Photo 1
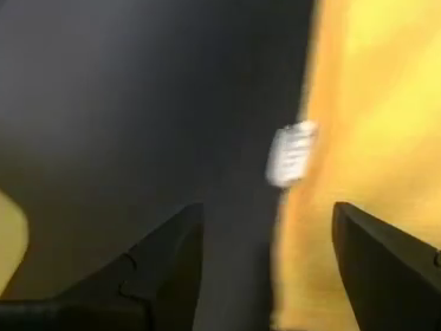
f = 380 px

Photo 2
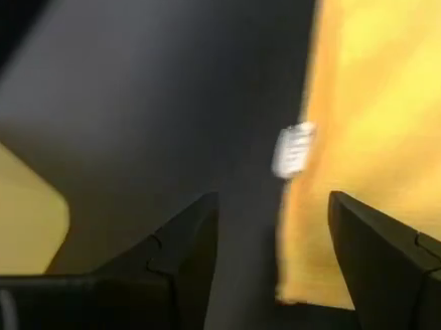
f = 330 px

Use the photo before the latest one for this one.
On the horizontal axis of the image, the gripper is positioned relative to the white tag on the left.
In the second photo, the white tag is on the right.
